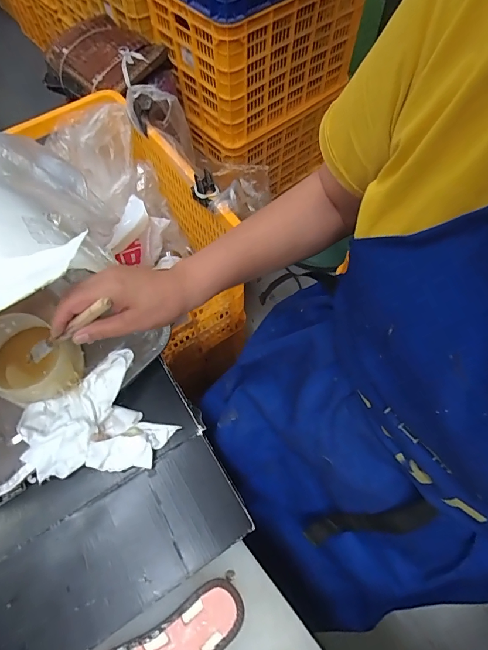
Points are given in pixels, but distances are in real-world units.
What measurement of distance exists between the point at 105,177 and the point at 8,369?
70.4cm

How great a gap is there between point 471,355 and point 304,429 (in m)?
0.210

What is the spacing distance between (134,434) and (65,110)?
0.886 meters

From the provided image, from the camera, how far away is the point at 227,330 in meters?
1.057

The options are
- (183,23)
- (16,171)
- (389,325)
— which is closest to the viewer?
(389,325)

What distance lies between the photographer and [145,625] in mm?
379

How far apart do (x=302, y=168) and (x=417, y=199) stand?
5.423ft

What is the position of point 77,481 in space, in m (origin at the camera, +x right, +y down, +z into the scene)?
(-0.190, 0.177, 0.435)

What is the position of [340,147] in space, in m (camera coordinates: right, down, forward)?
(0.090, -0.166, 0.354)

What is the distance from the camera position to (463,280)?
0.222m

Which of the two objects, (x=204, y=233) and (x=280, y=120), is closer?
(x=204, y=233)

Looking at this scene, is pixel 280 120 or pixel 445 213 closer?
pixel 445 213

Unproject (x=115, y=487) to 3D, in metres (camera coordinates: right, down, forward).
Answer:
(-0.146, 0.184, 0.436)

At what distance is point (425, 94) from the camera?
0.235 metres

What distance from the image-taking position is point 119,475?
43.9 centimetres

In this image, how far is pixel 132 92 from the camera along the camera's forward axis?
2.787ft

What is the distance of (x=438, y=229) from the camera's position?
226mm

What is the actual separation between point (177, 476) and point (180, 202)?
73.0cm

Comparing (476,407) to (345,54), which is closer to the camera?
(476,407)

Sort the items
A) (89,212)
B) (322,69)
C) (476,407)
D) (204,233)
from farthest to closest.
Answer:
(322,69) → (204,233) → (89,212) → (476,407)

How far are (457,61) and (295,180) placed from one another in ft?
5.499

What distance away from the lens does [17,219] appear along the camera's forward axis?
42.7 centimetres

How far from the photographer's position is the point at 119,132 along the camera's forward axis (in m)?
0.922
